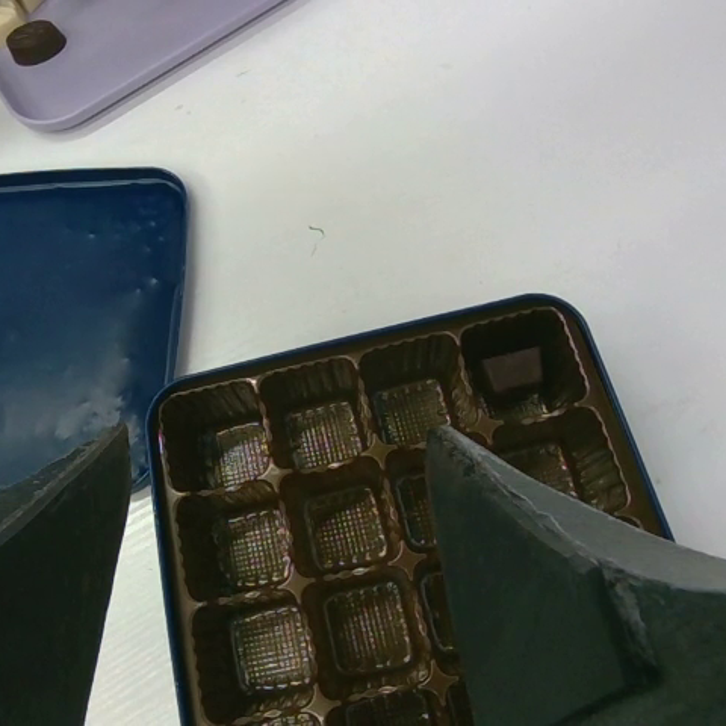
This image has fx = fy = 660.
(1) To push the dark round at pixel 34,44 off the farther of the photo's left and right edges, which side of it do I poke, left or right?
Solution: left
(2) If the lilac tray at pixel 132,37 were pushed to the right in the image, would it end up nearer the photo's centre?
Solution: yes
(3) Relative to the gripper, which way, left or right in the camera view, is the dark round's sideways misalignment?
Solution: left
